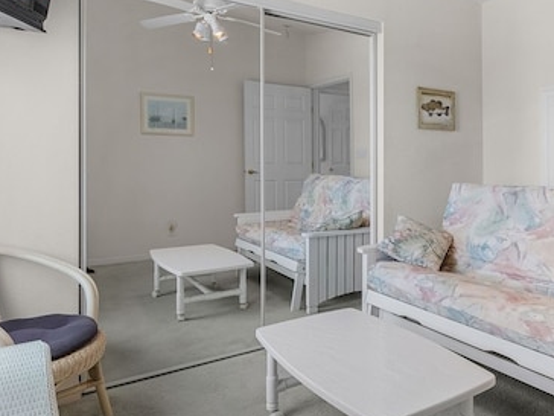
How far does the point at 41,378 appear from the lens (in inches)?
57.2

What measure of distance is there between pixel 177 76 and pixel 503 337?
2.29 m

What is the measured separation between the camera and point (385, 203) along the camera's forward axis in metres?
3.46

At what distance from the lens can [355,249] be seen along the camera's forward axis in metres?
3.48

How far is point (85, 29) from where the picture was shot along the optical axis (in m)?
2.53

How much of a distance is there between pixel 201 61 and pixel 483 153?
8.23 ft

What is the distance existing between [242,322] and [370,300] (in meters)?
0.85

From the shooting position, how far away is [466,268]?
2.83 m

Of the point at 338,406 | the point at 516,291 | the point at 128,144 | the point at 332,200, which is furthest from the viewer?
the point at 332,200

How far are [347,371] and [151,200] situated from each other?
1.65 m

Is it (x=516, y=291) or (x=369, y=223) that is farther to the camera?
(x=369, y=223)

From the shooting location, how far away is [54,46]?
2.42 meters

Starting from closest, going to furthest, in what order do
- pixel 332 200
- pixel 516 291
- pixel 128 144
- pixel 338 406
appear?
pixel 338 406 → pixel 516 291 → pixel 128 144 → pixel 332 200

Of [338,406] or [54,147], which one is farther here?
[54,147]

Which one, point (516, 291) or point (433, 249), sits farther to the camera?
point (433, 249)

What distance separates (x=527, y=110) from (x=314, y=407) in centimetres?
274

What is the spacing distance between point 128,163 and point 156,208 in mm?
299

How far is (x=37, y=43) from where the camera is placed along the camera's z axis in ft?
7.84

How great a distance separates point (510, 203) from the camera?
2699 millimetres

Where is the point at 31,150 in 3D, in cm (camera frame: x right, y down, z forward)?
(-116, -29, 243)

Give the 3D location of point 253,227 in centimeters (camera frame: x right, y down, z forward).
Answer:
(-13, 12, 311)

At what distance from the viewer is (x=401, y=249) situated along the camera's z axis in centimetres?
281

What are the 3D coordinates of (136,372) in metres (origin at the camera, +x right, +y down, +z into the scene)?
(-0.73, 0.87, 2.74)
